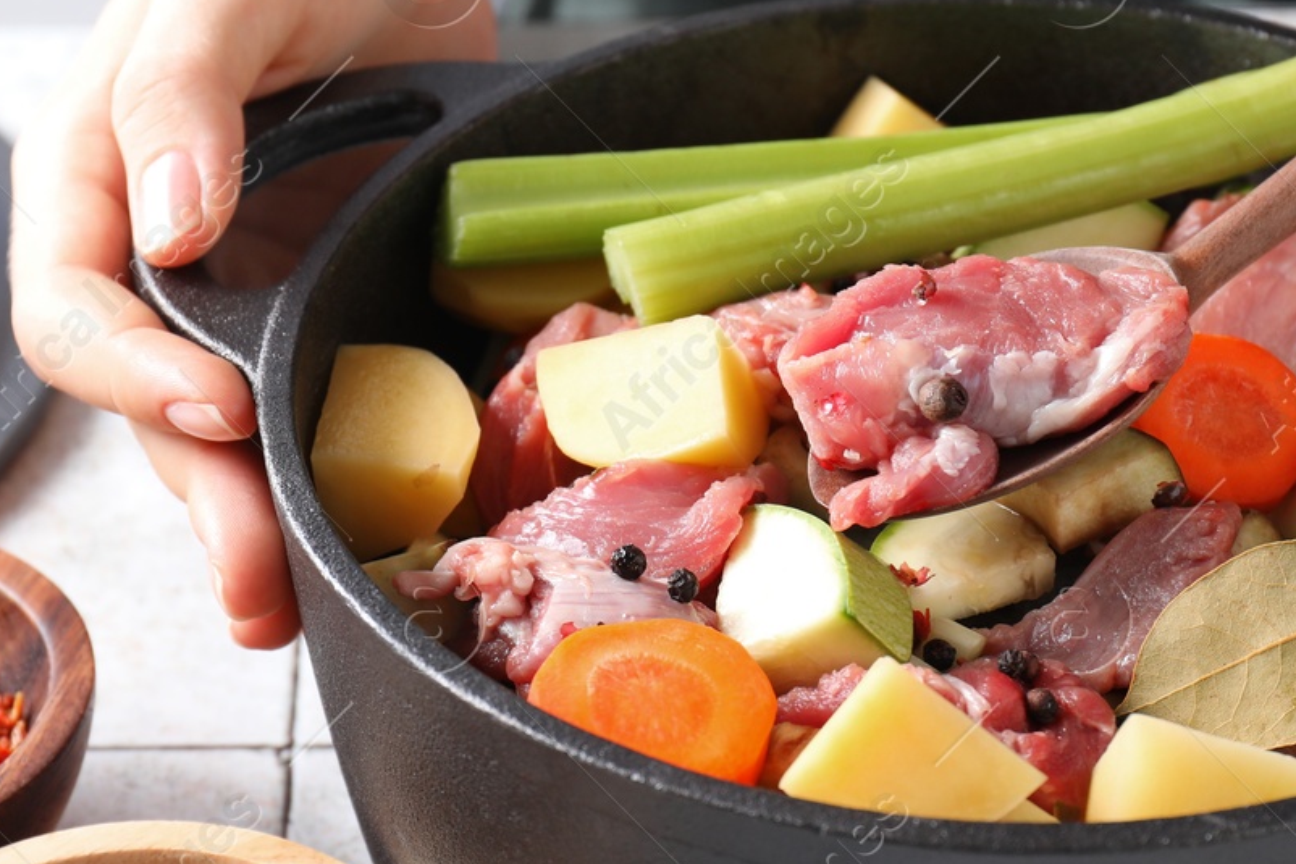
The camera depth at the potato chunk at 908,754 is 0.434 meters.
In camera coordinates, the carrot slice at 663,695 has a depth of 0.460 meters.
Depth comparison of the surface at 102,496 and the raw meat on spoon at 973,370: the farther is the surface at 102,496.
